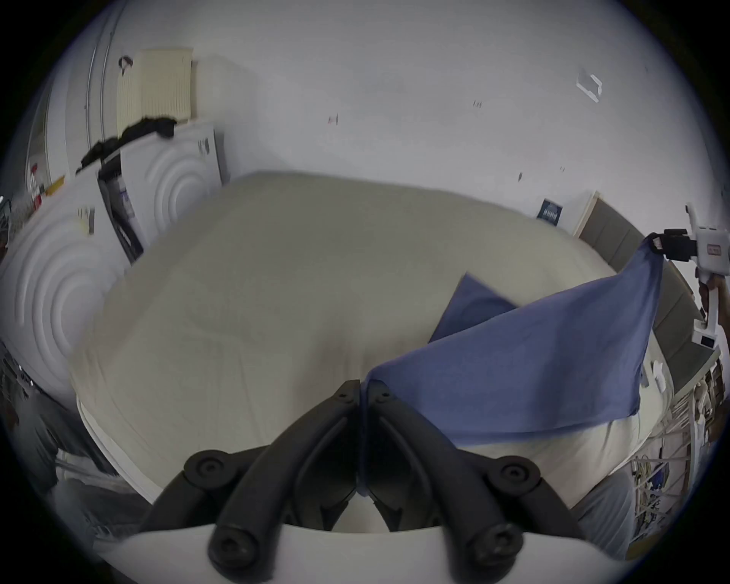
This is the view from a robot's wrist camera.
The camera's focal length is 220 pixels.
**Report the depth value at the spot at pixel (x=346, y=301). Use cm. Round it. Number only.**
37

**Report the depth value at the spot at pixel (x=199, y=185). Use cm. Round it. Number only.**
71

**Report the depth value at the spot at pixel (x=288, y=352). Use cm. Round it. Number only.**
29

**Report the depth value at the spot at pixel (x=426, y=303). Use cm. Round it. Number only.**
38

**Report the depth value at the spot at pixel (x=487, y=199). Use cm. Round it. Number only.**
96

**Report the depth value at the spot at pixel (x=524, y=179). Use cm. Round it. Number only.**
83

